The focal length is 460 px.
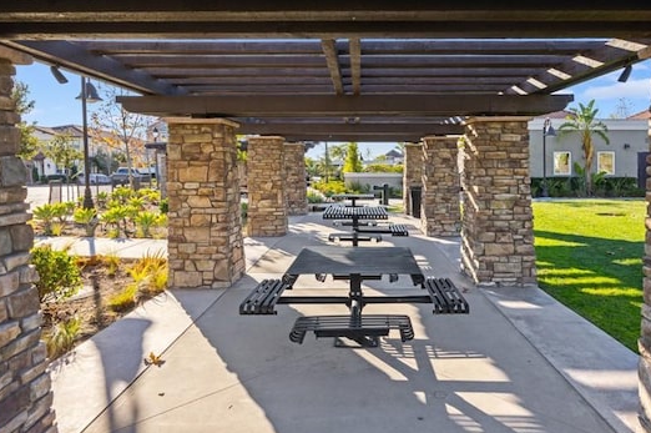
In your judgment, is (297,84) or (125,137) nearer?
(297,84)

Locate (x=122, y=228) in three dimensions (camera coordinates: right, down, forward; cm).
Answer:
(-570, 34, 1286)

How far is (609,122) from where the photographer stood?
25.1m

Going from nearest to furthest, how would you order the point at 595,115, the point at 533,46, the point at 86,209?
the point at 533,46, the point at 86,209, the point at 595,115

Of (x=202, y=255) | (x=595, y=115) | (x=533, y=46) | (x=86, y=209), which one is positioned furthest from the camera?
(x=595, y=115)

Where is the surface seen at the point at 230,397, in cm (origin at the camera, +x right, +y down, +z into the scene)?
(-81, 153, 391)

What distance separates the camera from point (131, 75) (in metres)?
5.39

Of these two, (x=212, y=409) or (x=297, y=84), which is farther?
(x=297, y=84)

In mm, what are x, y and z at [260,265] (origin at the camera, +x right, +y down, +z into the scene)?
(-1285, 949, 8985)

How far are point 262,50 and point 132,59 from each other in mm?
1530

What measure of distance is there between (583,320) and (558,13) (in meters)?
4.44

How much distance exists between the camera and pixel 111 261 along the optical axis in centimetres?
823

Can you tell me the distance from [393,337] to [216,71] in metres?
3.81

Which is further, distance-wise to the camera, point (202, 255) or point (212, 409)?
point (202, 255)

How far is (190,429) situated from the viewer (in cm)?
344

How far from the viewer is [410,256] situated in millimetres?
5532

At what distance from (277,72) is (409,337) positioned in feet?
11.3

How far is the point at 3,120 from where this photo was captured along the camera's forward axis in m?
2.88

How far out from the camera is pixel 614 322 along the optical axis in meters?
5.60

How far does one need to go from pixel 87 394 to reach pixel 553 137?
26277 mm

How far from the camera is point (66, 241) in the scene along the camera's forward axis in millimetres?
10576

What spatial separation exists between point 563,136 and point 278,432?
1029 inches

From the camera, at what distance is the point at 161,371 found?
4.41 metres
